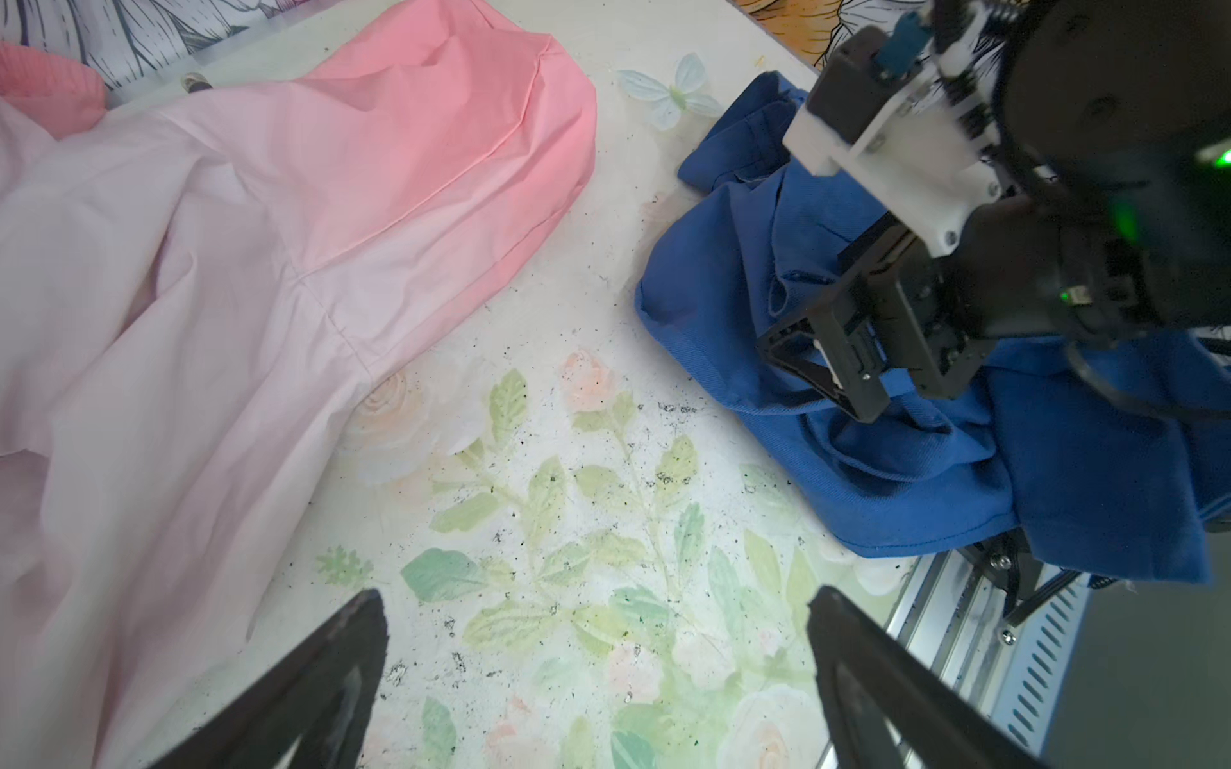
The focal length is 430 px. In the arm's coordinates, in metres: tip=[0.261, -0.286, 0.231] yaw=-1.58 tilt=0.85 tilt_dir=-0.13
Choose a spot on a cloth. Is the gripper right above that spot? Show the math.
Cloth: at (1028, 455)
Spot straight below the gripper: (554, 575)
Gap right in the image ~ 0.323 m
Gap up in the image ~ 0.070 m
Image right, in the arm's axes = (cos(yaw), sin(yaw)) = (cos(-1.58), sin(-1.58)) = (-0.009, -1.000)
Image up, in the arm's axes = (-sin(yaw), cos(yaw)) = (1.000, -0.009)
Move = gap right * image right + gap up * image up = 0.323 * (-0.009, -1.000) + 0.070 * (1.000, -0.009) = (0.067, -0.324) m
New position = tip + move = (0.261, -0.286) + (0.067, -0.324) = (0.328, -0.610) m
Distance to move = sqrt(0.067**2 + (-0.324)**2) = 0.331 m
Lined up (within 0.02 m)? 0.331 >= 0.02, so no
